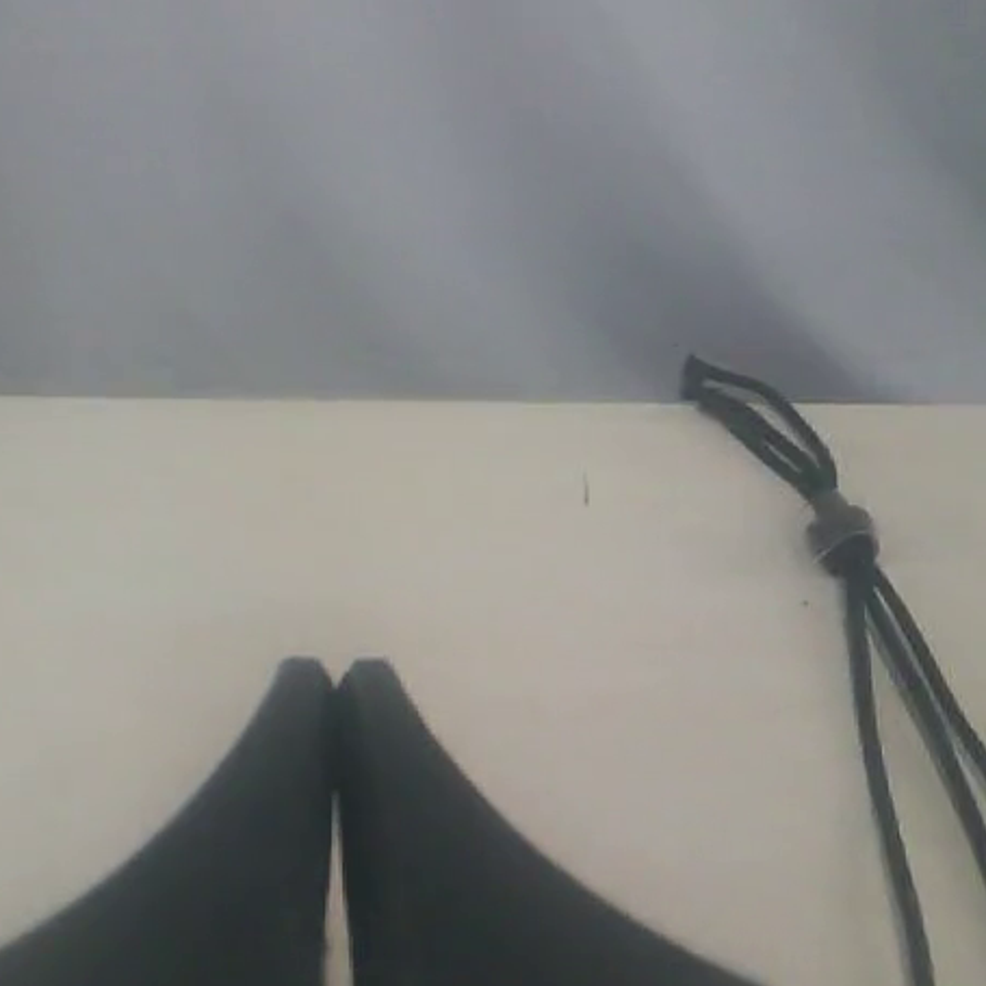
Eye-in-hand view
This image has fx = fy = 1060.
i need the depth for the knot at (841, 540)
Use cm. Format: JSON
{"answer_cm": 52.5}
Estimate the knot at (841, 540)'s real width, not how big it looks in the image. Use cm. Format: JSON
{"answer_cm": 3.2}
